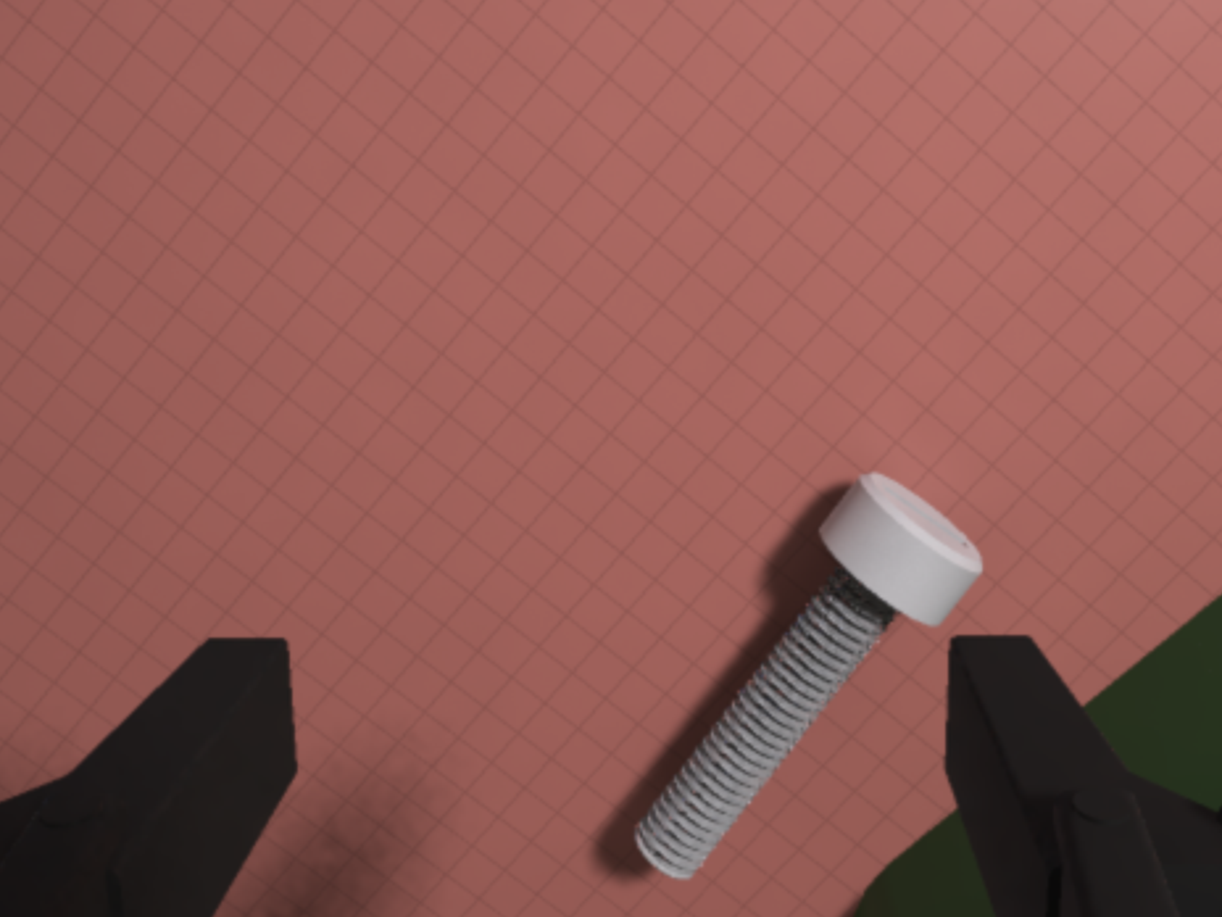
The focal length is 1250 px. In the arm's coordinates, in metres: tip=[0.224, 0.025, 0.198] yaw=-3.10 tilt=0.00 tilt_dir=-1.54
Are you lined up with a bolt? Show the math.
Bolt: at (812, 660)
Spot straight below the gripper: (667, 356)
Gap right in the picture ≈ 0.036 m
Gap up in the picture ≈ -0.073 m
Picture right, in the arm's axes = (cos(yaw), sin(yaw)) = (cos(-3.10), sin(-3.10)) = (-0.999, -0.042)
Picture up, in the arm's axes = (-sin(yaw), cos(yaw)) = (0.042, -0.999)
Move = gap right × picture right + gap up × picture up = 0.036 × (-0.999, -0.042) + (-0.073) × (0.042, -0.999) = (-0.039, 0.071) m
Target = tip + move = (0.224, 0.025) + (-0.039, 0.071) = (0.185, 0.096) m
Length of the move = √((-0.039)² + 0.071²) = 0.081 m
Lined up (within 0.02 m)? 0.081 ≥ 0.02, so no
